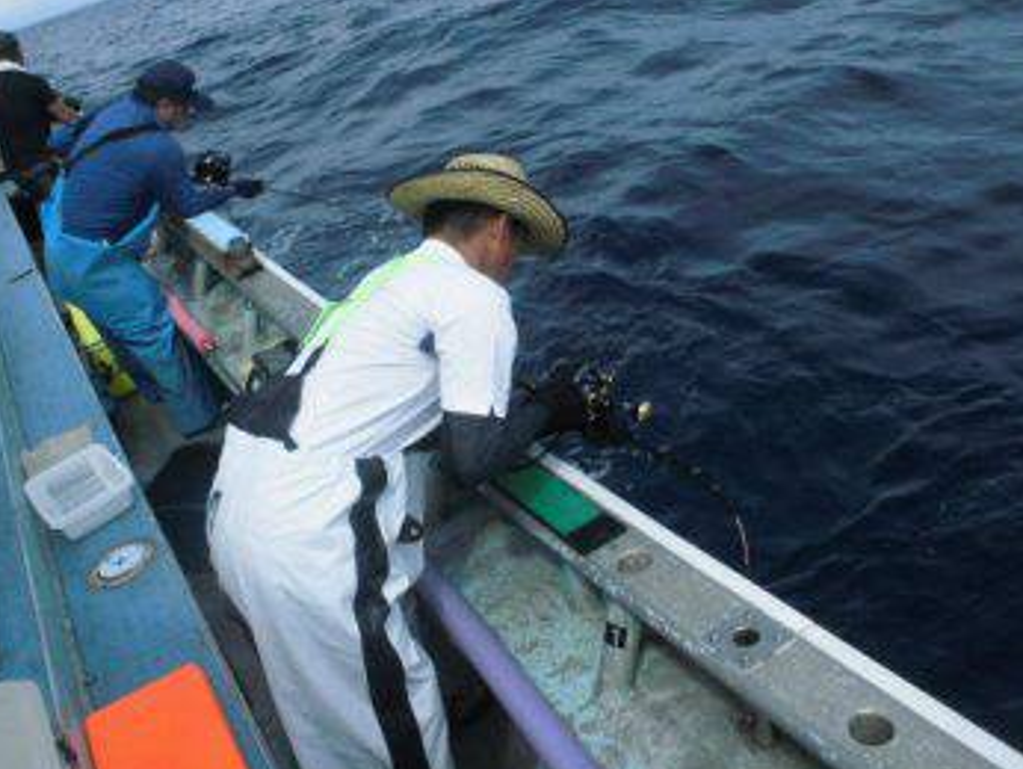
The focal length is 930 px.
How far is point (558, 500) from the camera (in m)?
3.330
